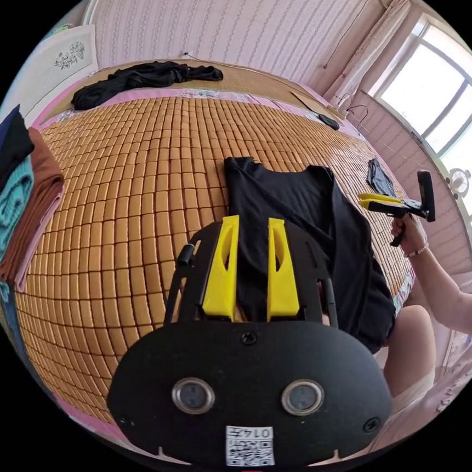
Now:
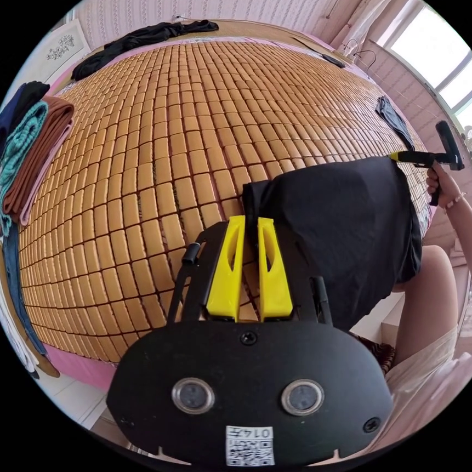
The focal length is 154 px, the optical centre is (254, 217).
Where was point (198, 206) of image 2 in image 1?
hidden
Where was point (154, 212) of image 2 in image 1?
hidden
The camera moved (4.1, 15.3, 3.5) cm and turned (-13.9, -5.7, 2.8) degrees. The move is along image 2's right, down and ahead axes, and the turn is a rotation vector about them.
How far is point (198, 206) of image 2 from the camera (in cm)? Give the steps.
In image 1: hidden, so can't triangulate
Depth by eye ≈ 19.8 cm
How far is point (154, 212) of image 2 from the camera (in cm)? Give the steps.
In image 1: hidden, so can't triangulate
Depth by eye ≈ 18.0 cm
